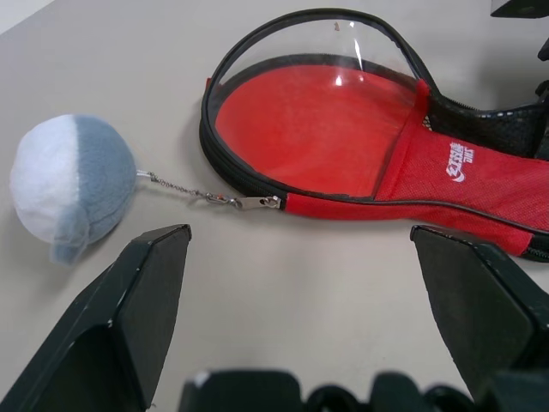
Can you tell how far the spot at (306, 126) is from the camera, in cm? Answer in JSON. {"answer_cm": 23.4}
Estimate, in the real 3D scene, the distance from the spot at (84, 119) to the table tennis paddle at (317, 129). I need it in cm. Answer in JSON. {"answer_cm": 14.1}
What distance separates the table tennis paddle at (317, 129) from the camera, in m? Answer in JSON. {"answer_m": 0.234}
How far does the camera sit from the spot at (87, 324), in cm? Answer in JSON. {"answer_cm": 5.8}
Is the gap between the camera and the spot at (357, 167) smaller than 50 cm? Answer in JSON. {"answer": true}
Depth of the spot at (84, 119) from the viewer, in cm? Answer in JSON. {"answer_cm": 17.4}
